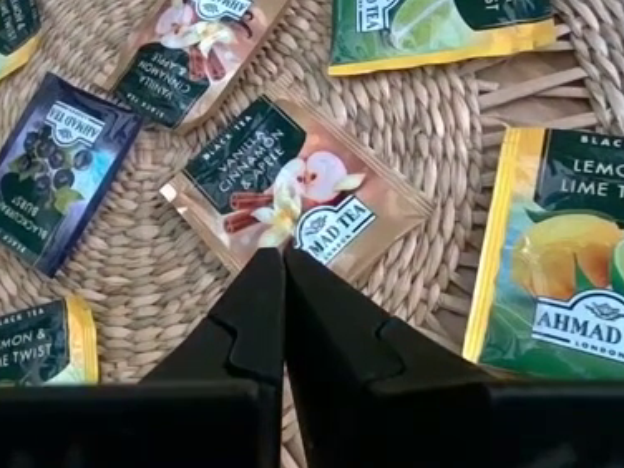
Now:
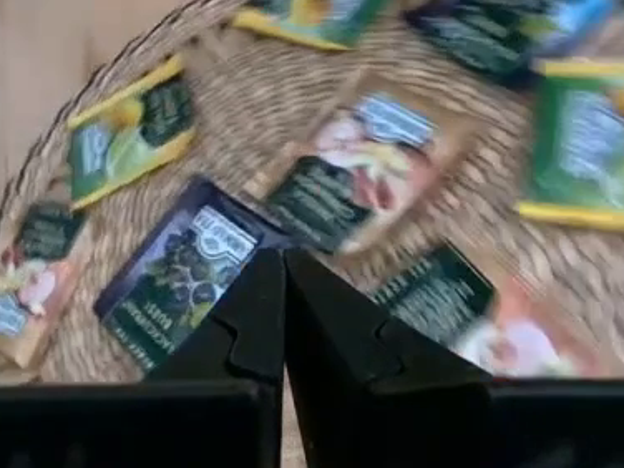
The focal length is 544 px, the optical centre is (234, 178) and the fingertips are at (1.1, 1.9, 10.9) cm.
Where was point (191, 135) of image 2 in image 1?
[41, 38]
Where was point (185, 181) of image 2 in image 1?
[40, 82]
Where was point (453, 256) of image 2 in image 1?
[268, 106]
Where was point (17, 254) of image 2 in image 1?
out of view
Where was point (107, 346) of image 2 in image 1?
out of view
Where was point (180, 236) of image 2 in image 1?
[36, 132]
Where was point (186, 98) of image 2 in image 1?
[34, 3]
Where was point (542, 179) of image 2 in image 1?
[341, 37]
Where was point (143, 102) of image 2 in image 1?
out of view
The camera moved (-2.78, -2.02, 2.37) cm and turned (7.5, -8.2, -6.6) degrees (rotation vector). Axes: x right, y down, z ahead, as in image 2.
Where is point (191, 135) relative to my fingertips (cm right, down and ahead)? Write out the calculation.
Same point in image 1: (41, 38)
Lens distortion: small
Without the rotation = (41, 38) rotated by (-7.5, 8.2, 6.6) degrees = (141, 100)
Disparity in x = 141 - 191 = -50 px
Pixels from centre = 141 - 234 = -93 px
Depth = (focal length · move right - pixels from centre · move ahead) / disparity = (544 · (-2.78) - (-93) · 2.37) / (-50) = (-1512.32 - (-220.41)) / (-50) = -1291.91 / (-50) = 25.8 cm
Right of the camera = (x - centre x) · depth / focal length = (191 - 234) · 25.8 / 544 = -2.0 cm
Down from the camera = (y - centre y) · depth / focal length = (135 - 178) · 25.8 / 544 = -2.0 cm
From the fingertips = (right, down, depth) - fingertips = (-2.0, -2.0, 25.8) - (1.1, 1.9, 10.9) = (-3.1, -3.9, 14.9) cm
If I closed now, would that point be between the fingertips? no
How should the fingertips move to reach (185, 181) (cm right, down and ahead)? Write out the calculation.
Same point in image 1: (40, 82)
Lens distortion: small
Without the rotation = (40, 82) rotated by (-7.5, 8.2, 6.6) degrees = (134, 140)
Disparity in x = 134 - 185 = -51 px
Pixels from centre = 134 - 234 = -100 px
Depth = (focal length · move right - pixels from centre · move ahead) / disparity = (544 · (-2.78) - (-100) · 2.37) / (-51) = (-1512.32 - (-237)) / (-51) = -1275.32 / (-51) = 25.0 cm
Right of the camera = (x - centre x) · depth / focal length = (185 - 234) · 25.0 / 544 = -2.3 cm
Down from the camera = (y - centre y) · depth / focal length = (181 - 178) · 25.0 / 544 = 0.1 cm
From the fingertips = (right, down, depth) - fingertips = (-2.3, 0.1, 25.0) - (1.1, 1.9, 10.9) = (-3.4, -1.8, 14.1) cm
If I closed now, would that point be between the fingertips? no
